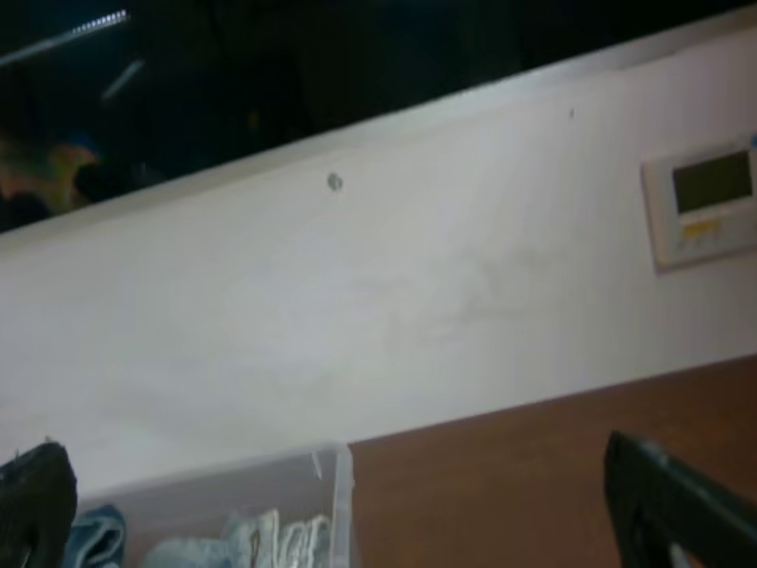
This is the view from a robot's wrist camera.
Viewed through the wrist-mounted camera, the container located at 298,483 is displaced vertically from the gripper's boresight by 10in down.
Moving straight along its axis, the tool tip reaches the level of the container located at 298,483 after 9in.
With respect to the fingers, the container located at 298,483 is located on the left.
